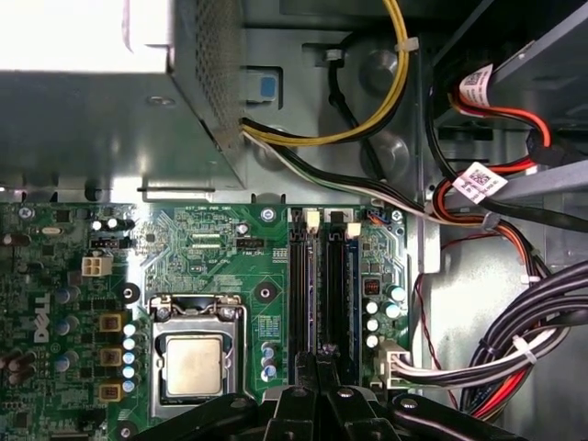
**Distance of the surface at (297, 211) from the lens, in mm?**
204 mm

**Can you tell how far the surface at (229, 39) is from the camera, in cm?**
14.1 cm

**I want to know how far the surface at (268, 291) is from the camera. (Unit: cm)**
20.2 cm

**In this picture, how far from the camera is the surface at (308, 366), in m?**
0.131 m

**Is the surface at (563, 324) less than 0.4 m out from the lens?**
yes

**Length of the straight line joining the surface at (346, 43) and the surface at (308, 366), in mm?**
186 mm

